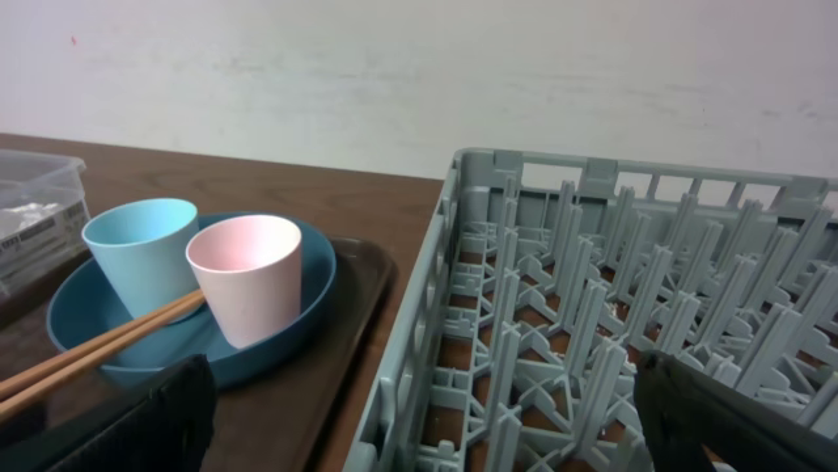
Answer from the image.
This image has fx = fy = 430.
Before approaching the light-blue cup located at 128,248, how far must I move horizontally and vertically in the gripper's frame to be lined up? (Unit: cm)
19.5 cm left, 5.6 cm down
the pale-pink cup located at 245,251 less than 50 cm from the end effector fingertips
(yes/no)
Yes
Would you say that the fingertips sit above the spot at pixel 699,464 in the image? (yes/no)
Yes
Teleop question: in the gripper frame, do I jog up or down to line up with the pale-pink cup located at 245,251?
Down
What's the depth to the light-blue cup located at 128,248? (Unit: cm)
28.6 cm
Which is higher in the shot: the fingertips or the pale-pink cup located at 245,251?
The pale-pink cup located at 245,251
